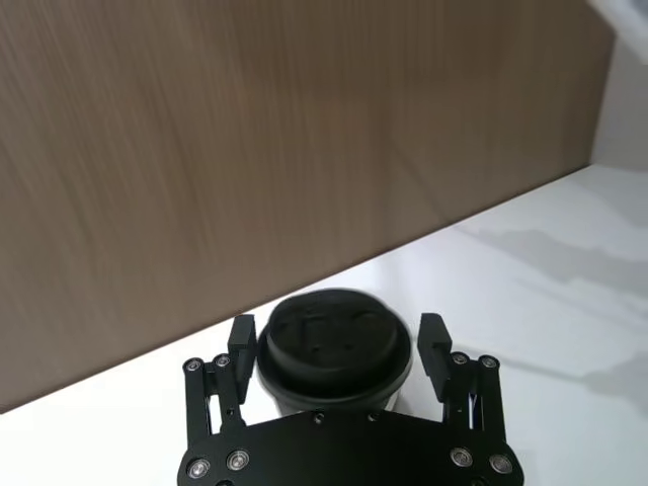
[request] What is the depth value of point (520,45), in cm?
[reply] 51.0 centimeters
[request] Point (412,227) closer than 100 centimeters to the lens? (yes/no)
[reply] yes
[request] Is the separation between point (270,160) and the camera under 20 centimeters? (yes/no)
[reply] no
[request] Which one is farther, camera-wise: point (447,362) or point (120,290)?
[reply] point (120,290)
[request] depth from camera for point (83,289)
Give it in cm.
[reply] 33.2 centimeters
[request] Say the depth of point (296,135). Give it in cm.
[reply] 38.1 centimeters
